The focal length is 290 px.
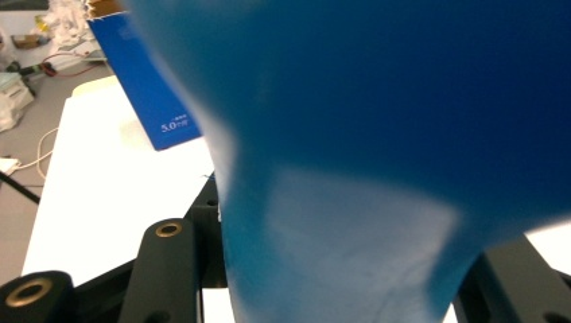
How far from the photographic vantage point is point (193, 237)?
0.247ft

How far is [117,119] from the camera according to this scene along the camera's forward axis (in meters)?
0.447

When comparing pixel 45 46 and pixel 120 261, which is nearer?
pixel 120 261

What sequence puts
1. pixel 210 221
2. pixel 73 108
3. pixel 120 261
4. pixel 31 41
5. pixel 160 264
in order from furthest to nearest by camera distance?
pixel 31 41 > pixel 73 108 > pixel 120 261 > pixel 210 221 > pixel 160 264

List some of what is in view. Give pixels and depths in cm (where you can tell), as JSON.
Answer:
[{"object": "blue box", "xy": [152, 88], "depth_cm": 32.6}, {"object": "bottle", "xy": [377, 135]}]

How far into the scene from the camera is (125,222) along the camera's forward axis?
11.99 inches

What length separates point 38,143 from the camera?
1.550m

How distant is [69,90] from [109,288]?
93.18 inches

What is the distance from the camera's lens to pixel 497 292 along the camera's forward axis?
56 millimetres

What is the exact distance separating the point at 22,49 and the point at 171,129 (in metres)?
2.510

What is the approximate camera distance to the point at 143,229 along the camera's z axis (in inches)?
11.66

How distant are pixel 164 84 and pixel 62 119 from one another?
0.257 metres

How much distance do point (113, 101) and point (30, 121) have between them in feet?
5.656

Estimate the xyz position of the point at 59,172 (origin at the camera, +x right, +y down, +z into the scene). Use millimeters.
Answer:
(-287, 15, 370)

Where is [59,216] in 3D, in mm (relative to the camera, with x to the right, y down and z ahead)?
(-247, 60, 318)

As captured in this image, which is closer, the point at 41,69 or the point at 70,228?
the point at 70,228

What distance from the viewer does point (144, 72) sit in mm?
312

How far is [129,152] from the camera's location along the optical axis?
38.6 cm
